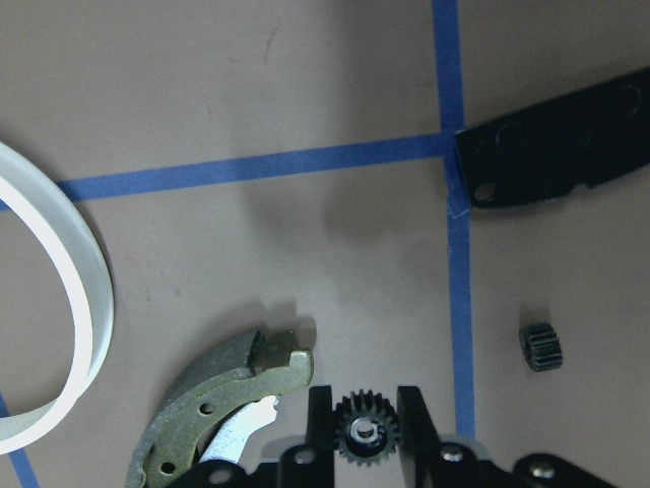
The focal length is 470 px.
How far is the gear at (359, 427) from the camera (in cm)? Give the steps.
Physical size ≈ 1.8 cm
Opposite edges: (336, 428), (398, 426)
Size in the image = √((398 − 336)² + (428 − 426)²) = 62 px
Depth = focal length × physical size / size in the image = 470 × 1.8 / 62 = 13.6 cm
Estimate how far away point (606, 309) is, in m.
0.225
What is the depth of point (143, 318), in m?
0.228
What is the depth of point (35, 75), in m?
0.192
